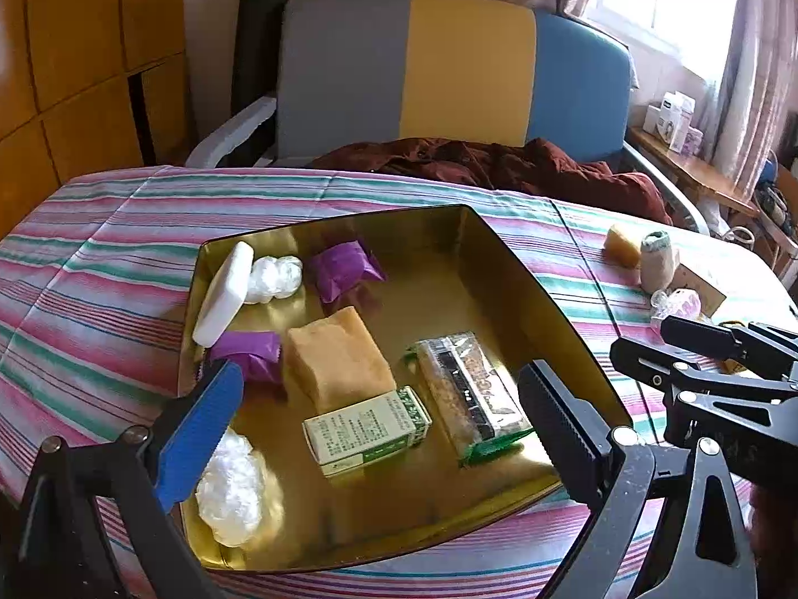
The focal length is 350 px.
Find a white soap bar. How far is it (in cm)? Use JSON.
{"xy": [224, 293], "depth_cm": 22.5}
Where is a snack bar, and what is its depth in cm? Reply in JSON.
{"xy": [471, 388], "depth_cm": 22.1}
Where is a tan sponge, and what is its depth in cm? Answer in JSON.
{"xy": [338, 366], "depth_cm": 22.3}
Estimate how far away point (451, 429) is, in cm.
20.3
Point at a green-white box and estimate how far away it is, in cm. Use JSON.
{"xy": [367, 431], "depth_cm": 18.5}
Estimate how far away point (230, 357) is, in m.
0.226
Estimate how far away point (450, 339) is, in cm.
26.1
